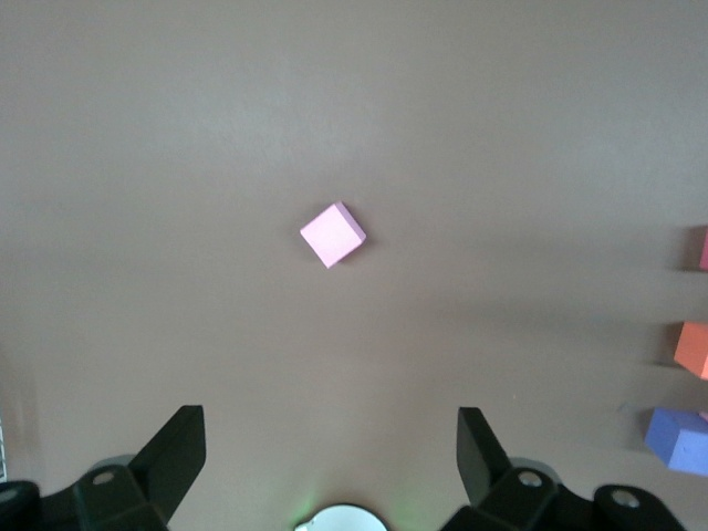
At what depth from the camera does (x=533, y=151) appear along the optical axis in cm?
57.0

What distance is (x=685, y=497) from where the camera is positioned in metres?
0.655

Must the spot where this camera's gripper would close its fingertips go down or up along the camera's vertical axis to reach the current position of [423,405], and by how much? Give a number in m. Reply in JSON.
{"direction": "down", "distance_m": 0.149}

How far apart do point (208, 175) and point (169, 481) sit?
56.7 cm

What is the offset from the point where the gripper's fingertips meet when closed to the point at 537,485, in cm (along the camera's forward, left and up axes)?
(-6.3, -5.3, 1.1)

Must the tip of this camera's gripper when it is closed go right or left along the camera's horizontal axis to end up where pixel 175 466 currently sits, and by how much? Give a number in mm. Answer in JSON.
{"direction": "left", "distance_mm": 45}

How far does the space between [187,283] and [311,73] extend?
1.196ft

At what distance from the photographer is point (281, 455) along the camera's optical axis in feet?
2.361

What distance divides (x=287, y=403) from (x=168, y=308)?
244 mm

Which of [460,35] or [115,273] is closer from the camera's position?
[460,35]

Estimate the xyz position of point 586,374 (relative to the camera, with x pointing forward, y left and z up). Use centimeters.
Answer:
(63.0, -33.9, -15.4)

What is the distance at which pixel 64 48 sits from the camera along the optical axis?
2.007 ft

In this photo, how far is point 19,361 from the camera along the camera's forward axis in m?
0.738

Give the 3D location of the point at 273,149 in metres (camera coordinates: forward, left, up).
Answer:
(0.610, 0.119, 0.172)

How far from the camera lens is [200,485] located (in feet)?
2.468

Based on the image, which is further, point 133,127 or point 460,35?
point 133,127

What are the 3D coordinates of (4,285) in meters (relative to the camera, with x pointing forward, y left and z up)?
(0.708, 0.587, -0.026)

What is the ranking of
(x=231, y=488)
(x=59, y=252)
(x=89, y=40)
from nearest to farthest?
(x=89, y=40) → (x=59, y=252) → (x=231, y=488)

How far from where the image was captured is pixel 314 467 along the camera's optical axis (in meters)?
0.717

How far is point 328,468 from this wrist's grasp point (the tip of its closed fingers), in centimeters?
61.4

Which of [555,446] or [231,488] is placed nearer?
[555,446]

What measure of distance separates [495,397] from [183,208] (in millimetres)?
554

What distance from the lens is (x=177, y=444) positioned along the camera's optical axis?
5.10 inches

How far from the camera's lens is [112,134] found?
2.072 feet

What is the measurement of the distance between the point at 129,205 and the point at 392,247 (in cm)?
40.5

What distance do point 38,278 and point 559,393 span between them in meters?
0.848

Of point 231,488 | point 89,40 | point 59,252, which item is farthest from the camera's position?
point 231,488
